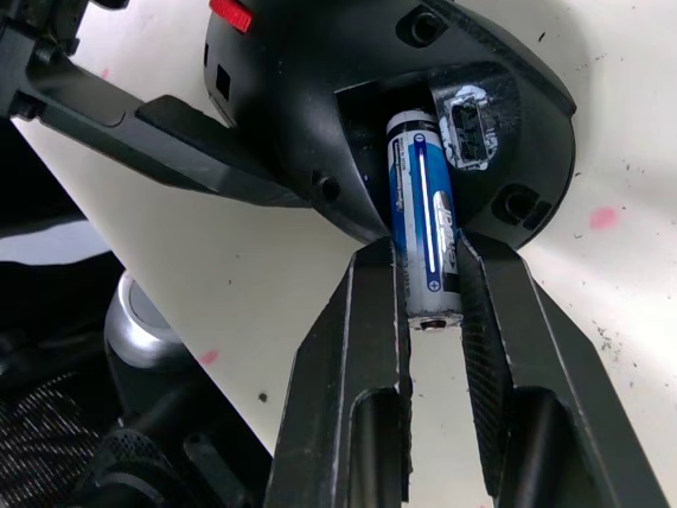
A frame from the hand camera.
Can you estimate how wide the blue battery actually is?
~0.5in
Let me know the depth of the blue battery.
~3.7in
